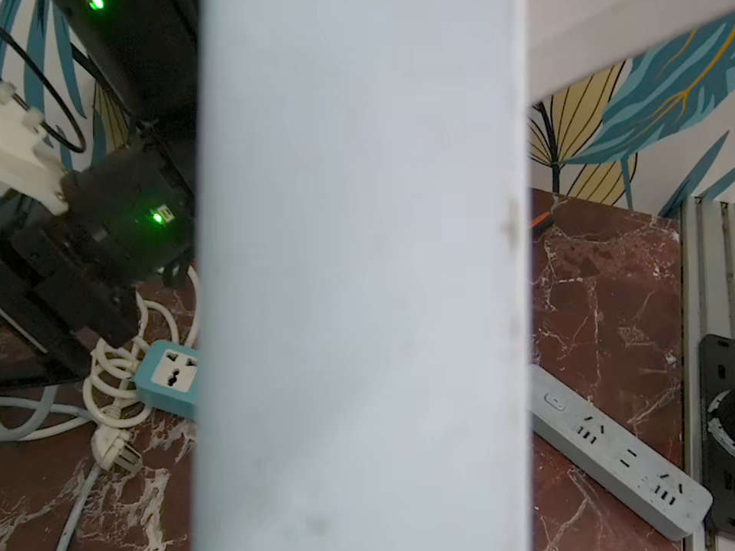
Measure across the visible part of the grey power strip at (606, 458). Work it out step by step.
True span: about 5.0 cm
Edge pixels: (593, 477), (628, 431)
Span in pixels = sqrt((628 - 593)^2 + (477 - 431)^2) = 58 px
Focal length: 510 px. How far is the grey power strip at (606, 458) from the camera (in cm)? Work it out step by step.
Depth = focal length * true span / span in pixels = 510 * 5.0 / 58 = 44.0 cm
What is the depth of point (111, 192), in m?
0.24
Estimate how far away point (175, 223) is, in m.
0.25
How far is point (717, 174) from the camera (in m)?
0.64
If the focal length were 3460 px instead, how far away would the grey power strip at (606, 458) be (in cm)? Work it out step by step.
Depth = focal length * true span / span in pixels = 3460 * 5.0 / 58 = 298.3 cm
